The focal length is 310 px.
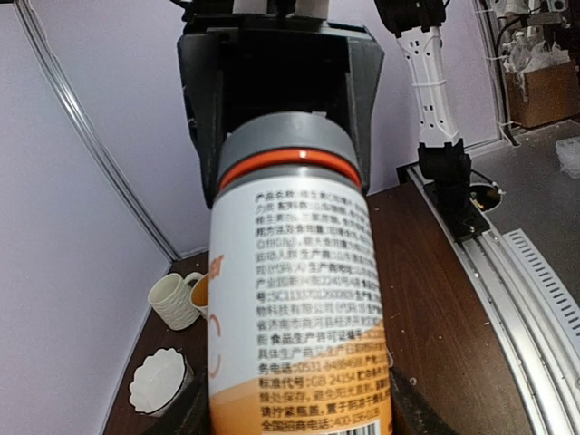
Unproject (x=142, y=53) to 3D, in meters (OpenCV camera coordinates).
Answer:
(-0.373, -0.415, 0.588)

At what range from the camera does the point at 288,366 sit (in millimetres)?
61

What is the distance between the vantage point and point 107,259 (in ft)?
2.184

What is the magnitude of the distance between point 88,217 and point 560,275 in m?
0.968

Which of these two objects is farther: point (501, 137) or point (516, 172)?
point (501, 137)

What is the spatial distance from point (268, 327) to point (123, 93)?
31.87 inches

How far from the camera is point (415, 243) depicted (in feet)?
1.716

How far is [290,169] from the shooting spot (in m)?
0.081

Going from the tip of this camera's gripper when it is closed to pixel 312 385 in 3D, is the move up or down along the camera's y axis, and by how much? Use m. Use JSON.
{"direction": "up", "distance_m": 0.019}

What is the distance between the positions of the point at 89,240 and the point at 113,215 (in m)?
0.127

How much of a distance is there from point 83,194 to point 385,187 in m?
0.784

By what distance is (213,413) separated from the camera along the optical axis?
0.216ft

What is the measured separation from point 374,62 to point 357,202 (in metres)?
0.084

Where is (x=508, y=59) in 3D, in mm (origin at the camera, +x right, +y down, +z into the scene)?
(519, -412, 551)

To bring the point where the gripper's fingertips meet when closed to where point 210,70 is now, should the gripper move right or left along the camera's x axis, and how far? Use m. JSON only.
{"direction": "left", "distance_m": 0.037}

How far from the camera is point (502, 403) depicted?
25.5 cm

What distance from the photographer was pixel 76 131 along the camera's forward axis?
0.664m

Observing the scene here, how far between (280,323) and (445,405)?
0.341 meters

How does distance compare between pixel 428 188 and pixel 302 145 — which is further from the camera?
pixel 428 188

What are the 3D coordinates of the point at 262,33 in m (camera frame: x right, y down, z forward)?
(-0.016, -0.088, 0.121)

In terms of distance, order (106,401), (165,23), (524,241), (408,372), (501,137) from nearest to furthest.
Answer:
(408,372)
(524,241)
(106,401)
(165,23)
(501,137)

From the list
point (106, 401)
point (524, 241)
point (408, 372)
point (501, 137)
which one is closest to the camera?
point (408, 372)

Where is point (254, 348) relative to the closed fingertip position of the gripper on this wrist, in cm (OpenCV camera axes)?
(-1.1, -2.6, -2.9)

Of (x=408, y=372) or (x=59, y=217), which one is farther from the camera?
(x=59, y=217)

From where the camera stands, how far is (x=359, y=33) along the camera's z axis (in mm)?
133

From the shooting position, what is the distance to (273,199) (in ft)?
0.255

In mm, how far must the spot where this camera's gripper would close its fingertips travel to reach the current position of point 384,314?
377
